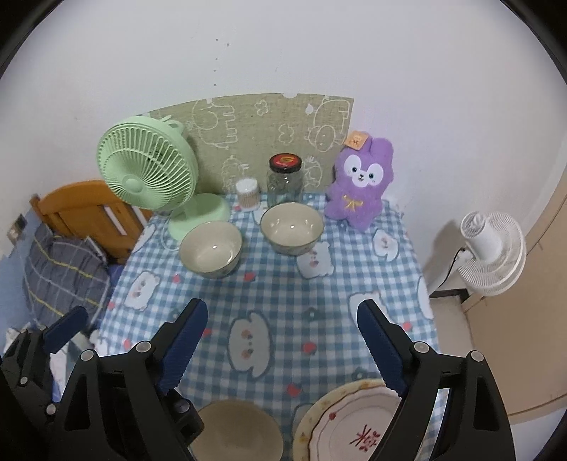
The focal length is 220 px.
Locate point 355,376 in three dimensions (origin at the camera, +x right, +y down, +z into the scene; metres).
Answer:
(0.122, 0.219, 0.299)

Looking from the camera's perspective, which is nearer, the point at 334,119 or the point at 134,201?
the point at 134,201

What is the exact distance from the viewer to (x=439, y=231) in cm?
66.5

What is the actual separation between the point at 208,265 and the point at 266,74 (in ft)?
1.37

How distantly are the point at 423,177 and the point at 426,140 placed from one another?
11.9cm

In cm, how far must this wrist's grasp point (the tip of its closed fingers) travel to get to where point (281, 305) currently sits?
27.5

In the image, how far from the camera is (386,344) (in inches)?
3.06

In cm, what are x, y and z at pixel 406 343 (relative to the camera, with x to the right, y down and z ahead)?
(5.2, 4.2, 7.3)

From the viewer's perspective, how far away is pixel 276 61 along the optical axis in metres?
0.33

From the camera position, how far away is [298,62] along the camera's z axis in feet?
1.08

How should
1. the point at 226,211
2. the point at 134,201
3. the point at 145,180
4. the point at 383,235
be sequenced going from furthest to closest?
the point at 226,211
the point at 383,235
the point at 134,201
the point at 145,180

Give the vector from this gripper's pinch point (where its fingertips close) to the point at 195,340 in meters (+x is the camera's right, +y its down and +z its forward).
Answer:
(-0.044, 0.012, -0.034)

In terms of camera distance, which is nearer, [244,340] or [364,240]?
[244,340]

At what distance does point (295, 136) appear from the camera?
0.47 metres

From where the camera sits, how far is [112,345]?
314mm

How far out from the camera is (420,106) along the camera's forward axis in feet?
1.18

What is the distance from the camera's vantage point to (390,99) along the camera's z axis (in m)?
0.37

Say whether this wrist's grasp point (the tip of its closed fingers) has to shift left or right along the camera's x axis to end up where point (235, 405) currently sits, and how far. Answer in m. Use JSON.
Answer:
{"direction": "left", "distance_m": 0.061}

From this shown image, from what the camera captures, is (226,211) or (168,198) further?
(226,211)

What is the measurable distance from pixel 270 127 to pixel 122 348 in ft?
1.90

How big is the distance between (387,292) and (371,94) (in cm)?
42.6

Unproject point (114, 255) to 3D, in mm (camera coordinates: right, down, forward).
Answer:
(-819, 56, 838)

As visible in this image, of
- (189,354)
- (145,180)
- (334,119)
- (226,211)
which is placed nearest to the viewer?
(189,354)

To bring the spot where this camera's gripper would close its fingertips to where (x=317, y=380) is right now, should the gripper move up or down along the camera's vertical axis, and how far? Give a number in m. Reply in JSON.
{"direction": "down", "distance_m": 0.184}

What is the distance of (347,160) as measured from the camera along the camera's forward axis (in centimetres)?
44.4

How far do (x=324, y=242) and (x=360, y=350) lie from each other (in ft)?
0.81

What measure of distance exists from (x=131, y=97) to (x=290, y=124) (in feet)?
1.38
